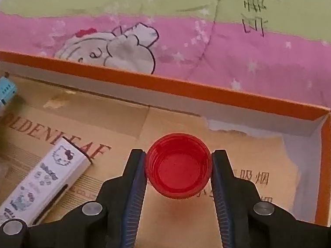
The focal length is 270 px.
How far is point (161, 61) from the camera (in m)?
0.21
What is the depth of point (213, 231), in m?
0.13
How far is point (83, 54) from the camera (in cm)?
21.7
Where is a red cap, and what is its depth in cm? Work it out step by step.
Pixel: (178, 164)
Edges: (178, 132), (178, 199)
Apparent size = 199 − 132 = 67 px
True size ≈ 3.0 cm
Depth = focal length × true size / apparent size = 270 × 3.0 / 67 = 12.1 cm
